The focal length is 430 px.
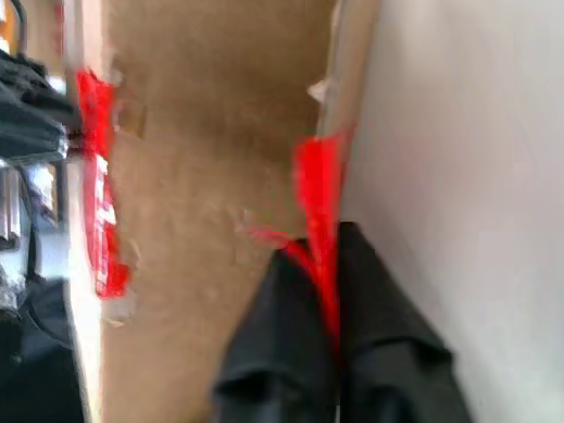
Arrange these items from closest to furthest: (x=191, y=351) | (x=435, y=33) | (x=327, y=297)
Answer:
(x=327, y=297) → (x=435, y=33) → (x=191, y=351)

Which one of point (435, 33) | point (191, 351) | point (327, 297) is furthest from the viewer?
point (191, 351)

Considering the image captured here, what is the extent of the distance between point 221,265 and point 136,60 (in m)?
0.05

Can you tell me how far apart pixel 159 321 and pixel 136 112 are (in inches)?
2.36

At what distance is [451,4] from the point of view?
0.285 feet

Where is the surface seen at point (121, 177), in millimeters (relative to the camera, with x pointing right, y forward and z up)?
(-33, 90, 7)

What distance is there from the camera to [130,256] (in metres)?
0.10

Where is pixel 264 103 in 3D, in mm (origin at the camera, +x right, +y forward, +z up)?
(-4, 91, 23)

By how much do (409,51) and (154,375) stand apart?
0.12 metres

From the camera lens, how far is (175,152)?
91mm

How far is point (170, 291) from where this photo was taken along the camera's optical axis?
0.365 feet

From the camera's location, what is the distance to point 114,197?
9.1 centimetres

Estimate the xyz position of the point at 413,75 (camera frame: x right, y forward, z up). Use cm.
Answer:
(2.9, 9.4, 3.0)

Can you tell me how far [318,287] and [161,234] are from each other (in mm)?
47

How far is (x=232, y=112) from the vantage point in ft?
0.30

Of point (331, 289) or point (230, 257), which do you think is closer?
point (331, 289)

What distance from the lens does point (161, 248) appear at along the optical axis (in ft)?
0.34

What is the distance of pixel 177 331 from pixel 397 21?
0.10 metres

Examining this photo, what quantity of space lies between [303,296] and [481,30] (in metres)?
0.06

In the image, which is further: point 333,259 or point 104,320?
point 104,320

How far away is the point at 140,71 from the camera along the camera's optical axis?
0.08 metres

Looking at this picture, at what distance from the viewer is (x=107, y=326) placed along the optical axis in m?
0.11

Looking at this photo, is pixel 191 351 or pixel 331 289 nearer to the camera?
pixel 331 289
